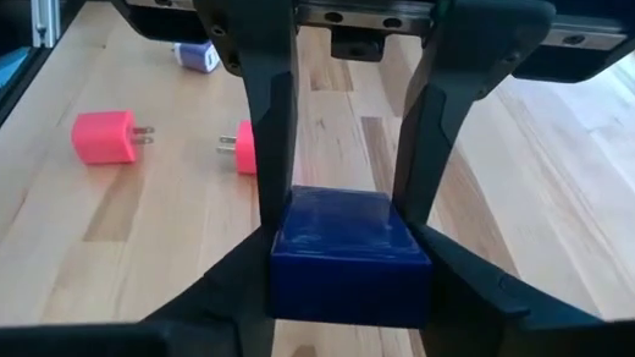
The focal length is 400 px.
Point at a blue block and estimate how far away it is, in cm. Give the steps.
Location: (348, 263)
Opposite edges: (272, 251), (430, 263)
Apparent size = sqrt((430 - 272)^2 + (263 - 251)^2) = 158 px
Actual size: about 3.4 cm
Depth = focal length * actual size / apparent size = 400 * 3.4 / 158 = 8.6 cm
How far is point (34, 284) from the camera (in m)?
0.250
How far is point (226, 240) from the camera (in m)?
0.280
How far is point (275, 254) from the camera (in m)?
0.085
